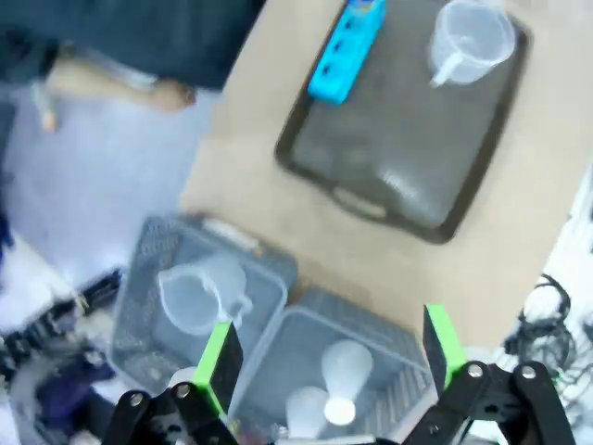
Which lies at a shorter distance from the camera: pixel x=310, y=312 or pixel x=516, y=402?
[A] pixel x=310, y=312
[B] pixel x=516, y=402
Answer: [B]
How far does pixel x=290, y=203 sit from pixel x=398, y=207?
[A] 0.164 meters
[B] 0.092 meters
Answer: [A]
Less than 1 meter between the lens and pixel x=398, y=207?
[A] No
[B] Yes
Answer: [B]
